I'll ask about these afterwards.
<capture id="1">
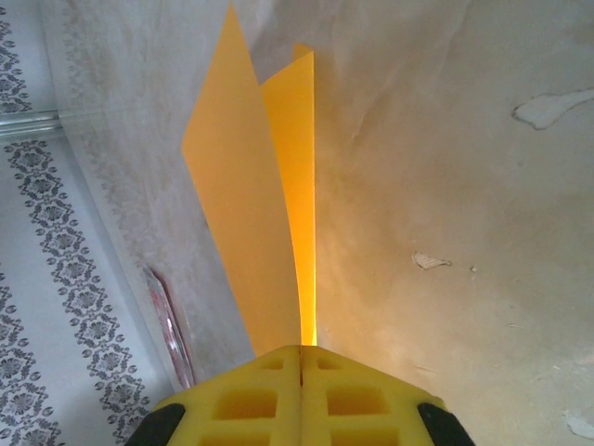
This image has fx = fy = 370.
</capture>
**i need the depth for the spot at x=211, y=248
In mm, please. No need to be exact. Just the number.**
258

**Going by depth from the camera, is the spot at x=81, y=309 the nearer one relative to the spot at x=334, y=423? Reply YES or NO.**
NO

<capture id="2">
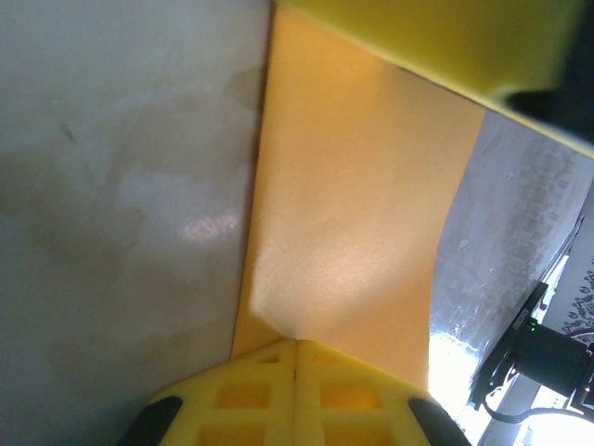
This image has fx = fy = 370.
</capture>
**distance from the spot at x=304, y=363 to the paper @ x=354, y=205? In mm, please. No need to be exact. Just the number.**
39

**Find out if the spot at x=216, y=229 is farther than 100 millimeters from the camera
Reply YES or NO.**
NO

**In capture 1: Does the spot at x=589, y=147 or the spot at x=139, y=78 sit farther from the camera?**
spot at x=139, y=78

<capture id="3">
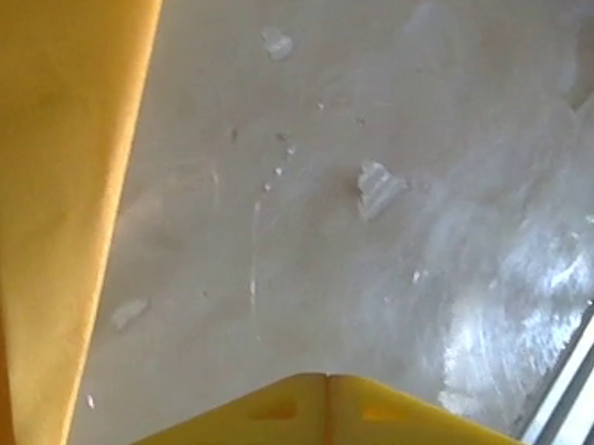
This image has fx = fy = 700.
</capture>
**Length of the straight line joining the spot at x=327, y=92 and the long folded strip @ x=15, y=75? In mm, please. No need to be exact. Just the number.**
64

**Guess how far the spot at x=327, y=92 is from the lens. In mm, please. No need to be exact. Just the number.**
142

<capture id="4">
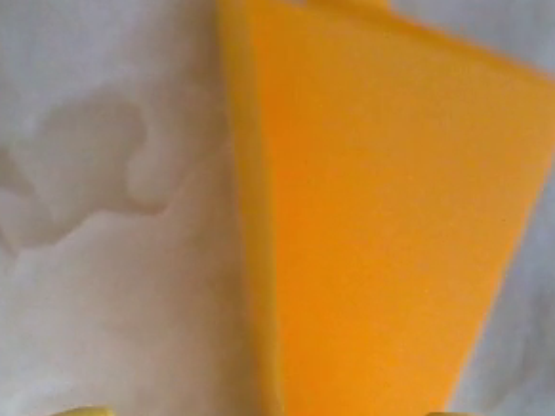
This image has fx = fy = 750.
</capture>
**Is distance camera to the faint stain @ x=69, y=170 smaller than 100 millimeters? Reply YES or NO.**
NO

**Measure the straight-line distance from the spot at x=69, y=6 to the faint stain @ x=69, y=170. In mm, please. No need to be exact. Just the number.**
31

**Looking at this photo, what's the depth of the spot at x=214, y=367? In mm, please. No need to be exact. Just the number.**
180

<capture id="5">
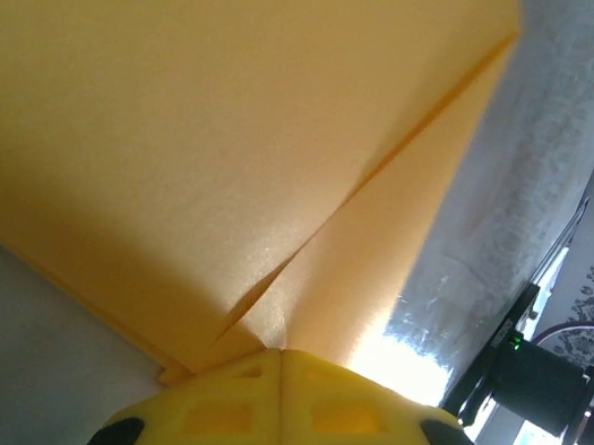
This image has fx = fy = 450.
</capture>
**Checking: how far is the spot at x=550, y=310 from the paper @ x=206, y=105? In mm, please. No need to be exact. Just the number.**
748

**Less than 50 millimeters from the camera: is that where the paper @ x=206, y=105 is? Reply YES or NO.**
NO

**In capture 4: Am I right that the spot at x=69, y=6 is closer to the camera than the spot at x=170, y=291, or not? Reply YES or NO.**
YES

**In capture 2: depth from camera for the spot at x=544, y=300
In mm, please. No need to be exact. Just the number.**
491

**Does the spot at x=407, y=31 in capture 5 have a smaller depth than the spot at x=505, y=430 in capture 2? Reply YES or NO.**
YES

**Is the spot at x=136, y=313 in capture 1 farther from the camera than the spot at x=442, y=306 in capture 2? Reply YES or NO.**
YES

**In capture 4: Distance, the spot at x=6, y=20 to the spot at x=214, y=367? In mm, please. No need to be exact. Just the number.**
93

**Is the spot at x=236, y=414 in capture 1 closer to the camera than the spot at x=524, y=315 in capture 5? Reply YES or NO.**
YES

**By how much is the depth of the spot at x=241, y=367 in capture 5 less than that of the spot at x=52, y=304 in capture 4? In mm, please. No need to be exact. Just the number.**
62

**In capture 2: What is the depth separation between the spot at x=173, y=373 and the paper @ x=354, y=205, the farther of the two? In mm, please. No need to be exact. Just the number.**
22

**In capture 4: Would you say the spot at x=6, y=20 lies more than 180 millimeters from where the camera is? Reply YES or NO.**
NO

